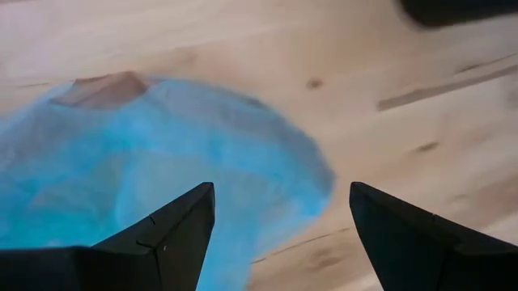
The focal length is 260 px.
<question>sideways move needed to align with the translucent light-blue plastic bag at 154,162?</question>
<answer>left 9.1 cm</answer>
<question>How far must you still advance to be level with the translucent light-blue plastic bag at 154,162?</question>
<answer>~8.4 cm</answer>
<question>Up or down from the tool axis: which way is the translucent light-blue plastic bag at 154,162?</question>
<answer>down</answer>
